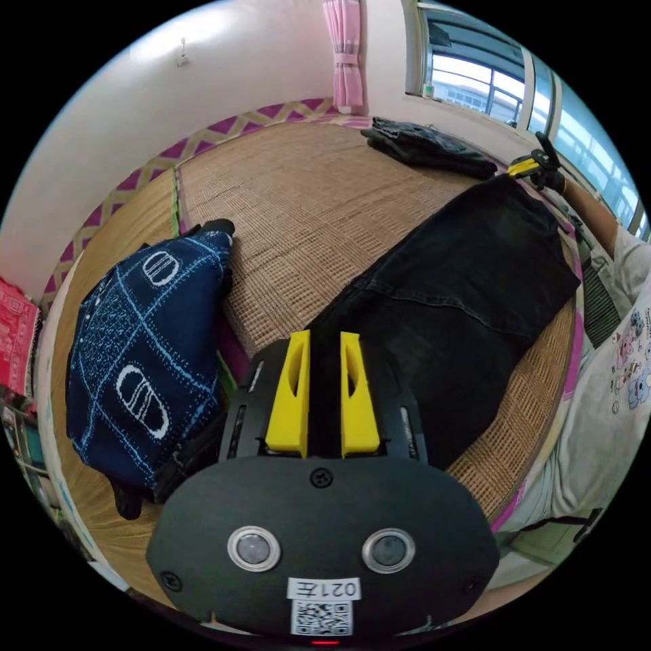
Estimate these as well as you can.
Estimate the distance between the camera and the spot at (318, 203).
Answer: Approximately 0.279 metres.
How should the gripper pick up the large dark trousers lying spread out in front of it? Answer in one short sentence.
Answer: Pinch a fold of the fabric at the near end firmly between the jaws and lift it slowly so the legs stay straight.
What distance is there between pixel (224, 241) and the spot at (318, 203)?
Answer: 0.171 metres
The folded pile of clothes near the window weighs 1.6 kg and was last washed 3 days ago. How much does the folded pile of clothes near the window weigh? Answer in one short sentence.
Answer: It weighs 1.6 kg.
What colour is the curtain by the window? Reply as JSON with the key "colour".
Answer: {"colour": "pink"}
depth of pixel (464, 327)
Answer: 0.160 metres.
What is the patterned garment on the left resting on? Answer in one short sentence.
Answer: It is resting on a woven mat.
